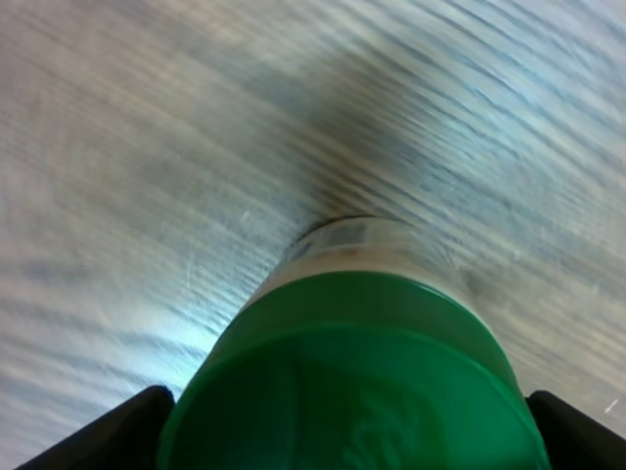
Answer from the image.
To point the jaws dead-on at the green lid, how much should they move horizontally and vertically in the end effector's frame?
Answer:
Right: 0.0 inches, then up: 0.9 inches.
